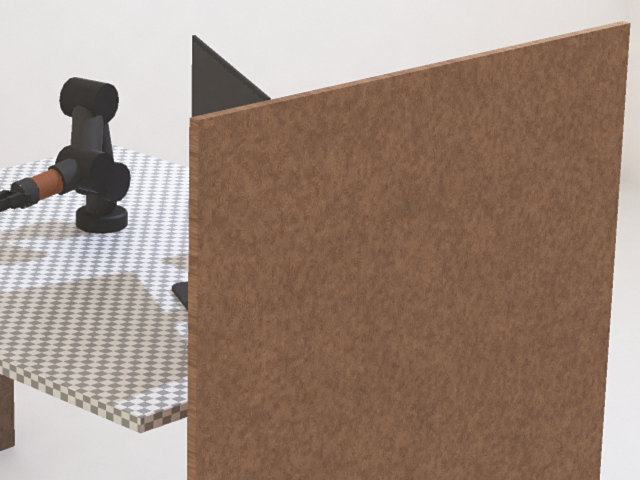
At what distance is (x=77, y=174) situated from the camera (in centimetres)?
448.2

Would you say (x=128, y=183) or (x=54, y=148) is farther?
(x=54, y=148)

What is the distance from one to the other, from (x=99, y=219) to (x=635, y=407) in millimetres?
2157

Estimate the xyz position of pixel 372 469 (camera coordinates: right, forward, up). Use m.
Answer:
(0.092, 3.954, -0.403)

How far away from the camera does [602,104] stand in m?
4.202

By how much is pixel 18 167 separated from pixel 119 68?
2037 mm

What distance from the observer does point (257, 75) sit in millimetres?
7433

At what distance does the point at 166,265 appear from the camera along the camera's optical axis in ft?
14.665

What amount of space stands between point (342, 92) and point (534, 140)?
1.772ft

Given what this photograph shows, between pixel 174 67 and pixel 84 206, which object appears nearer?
pixel 84 206

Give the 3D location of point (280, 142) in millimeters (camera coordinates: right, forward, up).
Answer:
(-63, 3591, 156)

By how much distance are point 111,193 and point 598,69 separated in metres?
1.080

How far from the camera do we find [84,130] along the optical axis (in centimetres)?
452.9

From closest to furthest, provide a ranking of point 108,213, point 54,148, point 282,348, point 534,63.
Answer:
point 282,348 < point 534,63 < point 108,213 < point 54,148

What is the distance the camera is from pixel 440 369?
402.9 centimetres

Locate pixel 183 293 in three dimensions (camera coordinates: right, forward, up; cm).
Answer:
(-26.0, 428.0, -10.2)

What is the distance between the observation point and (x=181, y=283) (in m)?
4.336

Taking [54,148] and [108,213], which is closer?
[108,213]

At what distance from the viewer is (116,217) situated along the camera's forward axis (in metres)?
4.660

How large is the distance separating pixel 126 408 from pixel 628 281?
3.811 metres

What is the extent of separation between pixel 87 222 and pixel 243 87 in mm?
751

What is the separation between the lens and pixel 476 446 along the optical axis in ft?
13.654

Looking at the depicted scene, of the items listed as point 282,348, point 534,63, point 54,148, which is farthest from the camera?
point 54,148
